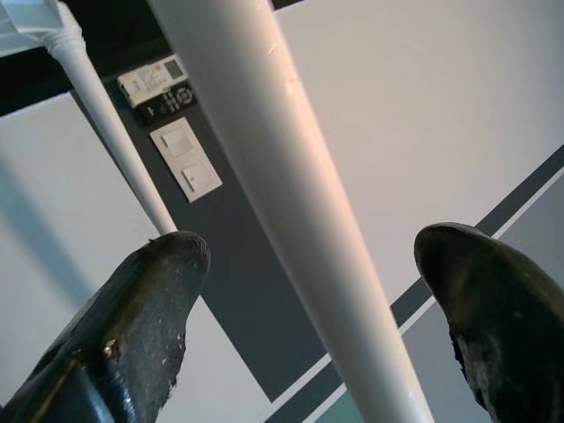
**Question:** What distance separates the surface at (449, 66) from the camera in cm? No need to be exact. Number only.
**Answer:** 83

**Question:** What distance separates the surface at (448, 74) from the camera in cm? No need to be exact. Number only.
**Answer:** 83

**Question:** What distance separates the surface at (137, 355) from the camera in cm? No need to be exact. Number only.
**Answer:** 6

